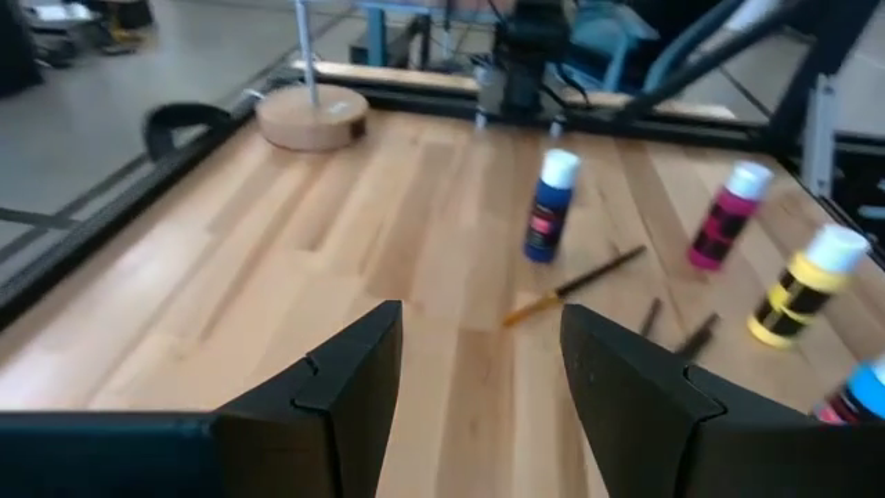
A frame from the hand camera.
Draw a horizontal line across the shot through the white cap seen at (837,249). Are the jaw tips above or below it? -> Below.
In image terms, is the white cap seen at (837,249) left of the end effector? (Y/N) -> N
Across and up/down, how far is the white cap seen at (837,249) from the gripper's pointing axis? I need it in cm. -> 25.0 cm right, 4.3 cm down.
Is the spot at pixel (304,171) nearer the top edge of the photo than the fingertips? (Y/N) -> Y.
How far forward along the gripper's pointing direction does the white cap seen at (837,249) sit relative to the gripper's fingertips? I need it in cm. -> 18.2 cm forward.
